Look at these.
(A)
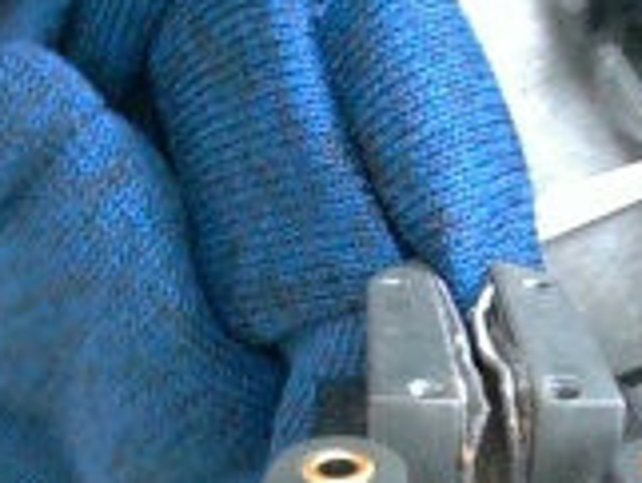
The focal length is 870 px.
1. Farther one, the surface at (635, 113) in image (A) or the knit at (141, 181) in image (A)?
the surface at (635, 113) in image (A)
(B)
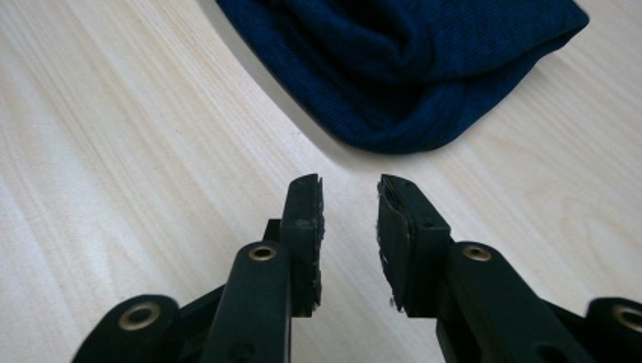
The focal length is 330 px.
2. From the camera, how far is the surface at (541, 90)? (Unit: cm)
around 21.1 centimeters
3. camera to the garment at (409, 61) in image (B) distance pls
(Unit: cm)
around 15.9 centimeters
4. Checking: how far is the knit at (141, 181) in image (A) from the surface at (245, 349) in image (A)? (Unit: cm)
around 3.5 centimeters
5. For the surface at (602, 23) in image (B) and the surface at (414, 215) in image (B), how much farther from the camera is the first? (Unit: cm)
around 17.0 centimeters
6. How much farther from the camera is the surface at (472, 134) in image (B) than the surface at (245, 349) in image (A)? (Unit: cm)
3.3 centimeters
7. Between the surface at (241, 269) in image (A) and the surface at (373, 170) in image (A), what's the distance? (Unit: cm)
around 2.9 centimeters
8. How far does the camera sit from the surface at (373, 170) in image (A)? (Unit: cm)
around 13.6 centimeters
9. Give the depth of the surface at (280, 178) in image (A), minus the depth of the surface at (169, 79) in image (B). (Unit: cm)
-3.5 centimeters
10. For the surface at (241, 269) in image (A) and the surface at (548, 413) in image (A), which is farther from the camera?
the surface at (241, 269) in image (A)
